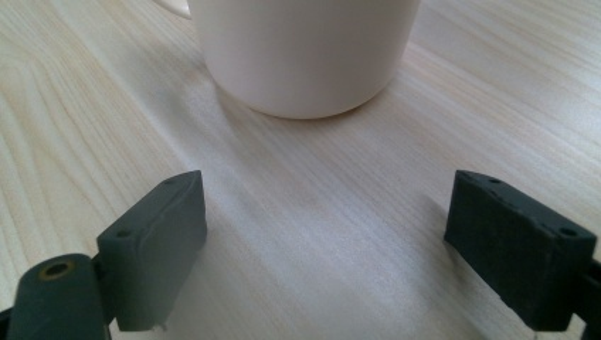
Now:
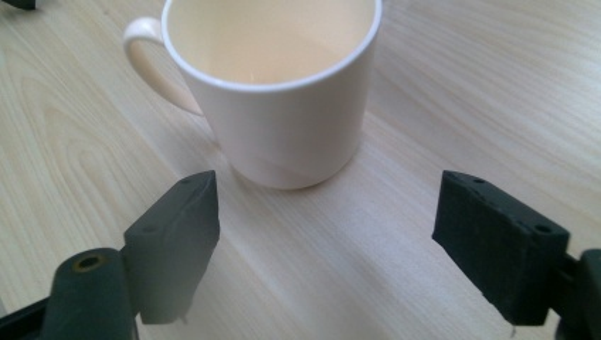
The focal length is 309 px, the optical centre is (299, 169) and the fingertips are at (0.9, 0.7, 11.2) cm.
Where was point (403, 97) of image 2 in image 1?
[450, 26]
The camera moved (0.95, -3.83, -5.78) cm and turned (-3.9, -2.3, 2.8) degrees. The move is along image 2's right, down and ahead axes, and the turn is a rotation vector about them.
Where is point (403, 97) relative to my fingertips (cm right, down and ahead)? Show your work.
In image 1: (450, 26)
Lens distortion: small
Without the rotation = (450, 26) rotated by (3.9, 2.3, -2.8) degrees = (463, -12)
Parallax in y = -12 − 97 = -109 px
Pixels from centre = -12 − 169 = -181 px
Depth = (focal length × move down − pixels from centre × move ahead) ÷ parallax = (309 × (-3.83) − (-181) × (-5.78)) ÷ (-109) = (-1183.47 − 1046.18) ÷ (-109) = -2229.65 ÷ (-109) = 20.5 cm
Right of the camera = (x − centre x) × depth ÷ focal length = (403 − 299) × 20.5 ÷ 309 = 6.9 cm
Down from the camera = (y − centre y) × depth ÷ focal length = (97 − 169) × 20.5 ÷ 309 = -4.8 cm
Offset = (right, down, depth) − fingertips = (6.9, -4.8, 20.5) − (0.9, 0.7, 11.2) = (6.0, -5.5, 9.3) cm
Would closing now pinch that exact spot? no
